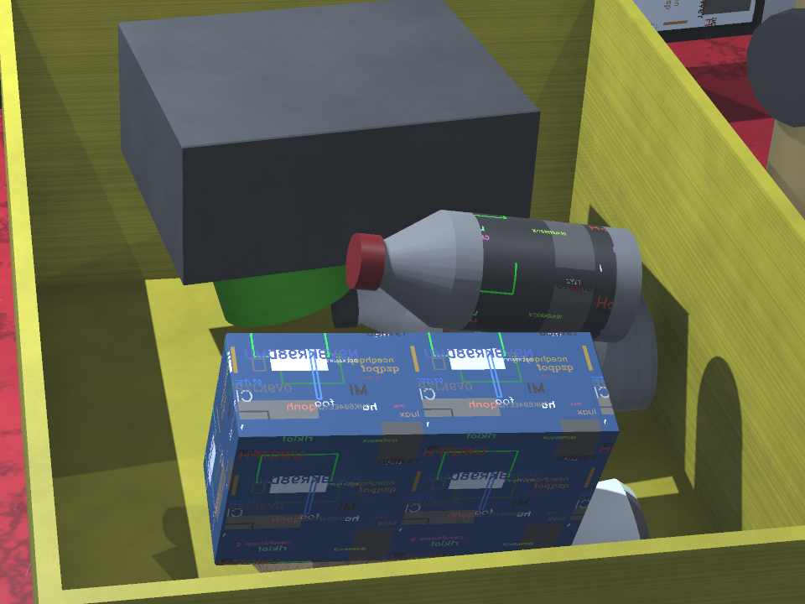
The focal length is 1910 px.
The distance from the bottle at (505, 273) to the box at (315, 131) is 13.1 cm.
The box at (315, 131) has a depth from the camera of 103.9 cm.
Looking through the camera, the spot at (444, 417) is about 85.7 cm away.
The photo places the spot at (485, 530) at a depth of 91.4 cm.
